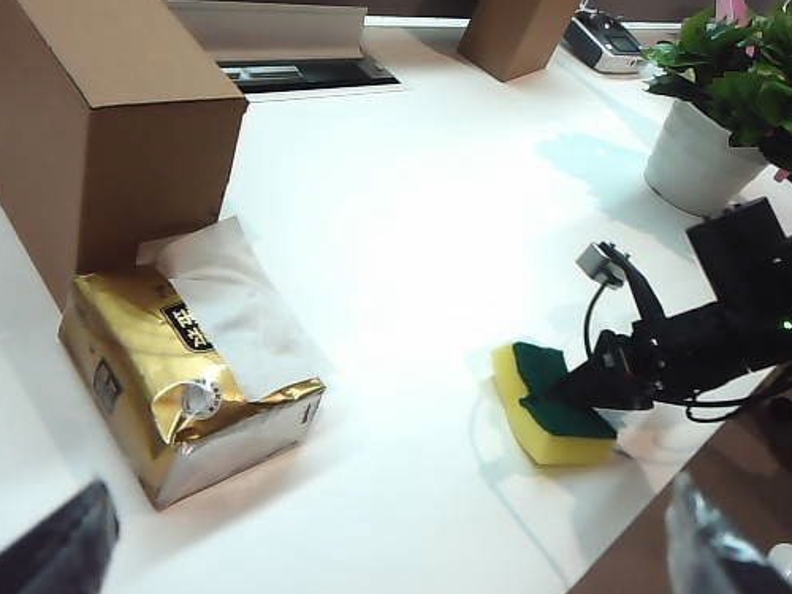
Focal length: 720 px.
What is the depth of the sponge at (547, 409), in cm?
54.6
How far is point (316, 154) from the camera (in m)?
0.741
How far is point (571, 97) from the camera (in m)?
1.172
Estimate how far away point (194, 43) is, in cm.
45.7
